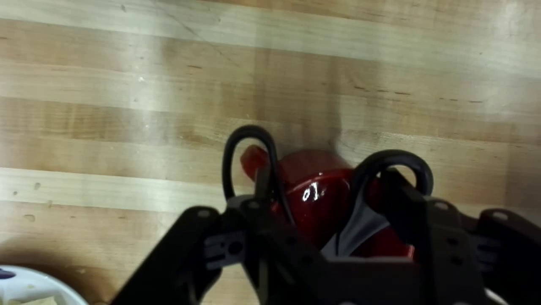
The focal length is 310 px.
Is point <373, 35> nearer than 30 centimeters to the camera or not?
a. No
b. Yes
b

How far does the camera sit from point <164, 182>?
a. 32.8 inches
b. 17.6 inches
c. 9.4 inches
c

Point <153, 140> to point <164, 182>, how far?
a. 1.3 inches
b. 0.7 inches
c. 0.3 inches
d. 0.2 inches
a

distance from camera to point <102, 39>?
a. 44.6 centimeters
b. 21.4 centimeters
b

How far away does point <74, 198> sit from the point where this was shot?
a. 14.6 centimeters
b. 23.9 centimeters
b

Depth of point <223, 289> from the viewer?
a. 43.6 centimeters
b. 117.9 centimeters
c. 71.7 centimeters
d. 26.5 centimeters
d

